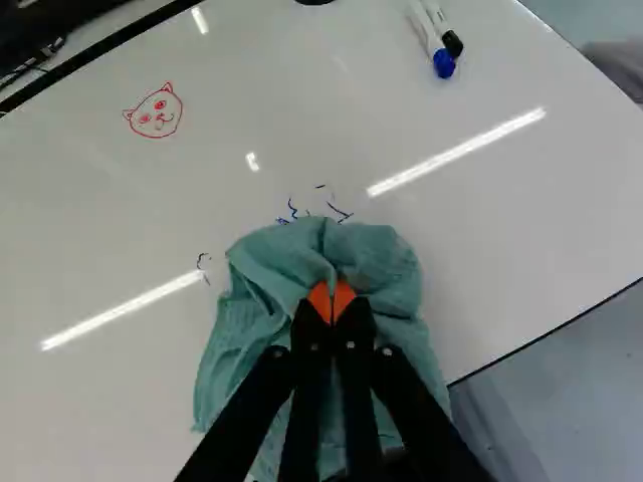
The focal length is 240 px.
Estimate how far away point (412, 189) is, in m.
0.237
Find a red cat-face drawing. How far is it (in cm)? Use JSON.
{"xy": [155, 117], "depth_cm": 30.7}
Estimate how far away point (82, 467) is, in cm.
20.2
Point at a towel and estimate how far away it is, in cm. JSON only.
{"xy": [277, 261], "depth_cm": 19.3}
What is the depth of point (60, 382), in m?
0.226
